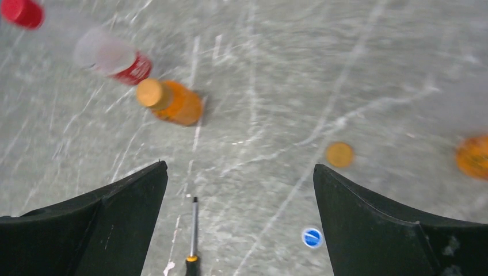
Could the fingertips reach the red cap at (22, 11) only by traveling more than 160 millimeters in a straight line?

Yes.

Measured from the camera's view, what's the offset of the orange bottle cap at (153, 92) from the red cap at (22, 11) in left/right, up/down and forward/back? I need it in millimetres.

right by 95, down by 63, forward by 86

